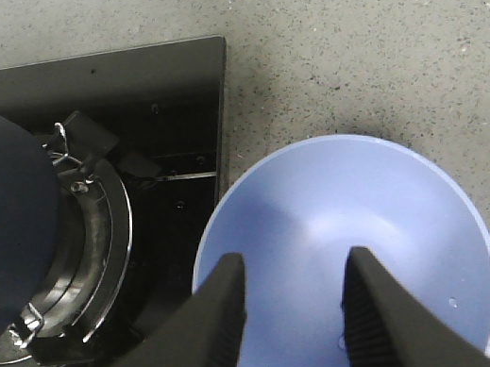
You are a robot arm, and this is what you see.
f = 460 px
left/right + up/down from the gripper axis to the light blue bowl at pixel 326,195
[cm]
The in-plane displacement from the gripper axis to the light blue bowl at pixel 326,195 amounts to 2.0 centimeters right and 5.3 centimeters down.
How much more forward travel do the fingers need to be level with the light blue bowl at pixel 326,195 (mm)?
The light blue bowl at pixel 326,195 is 163 millimeters ahead.
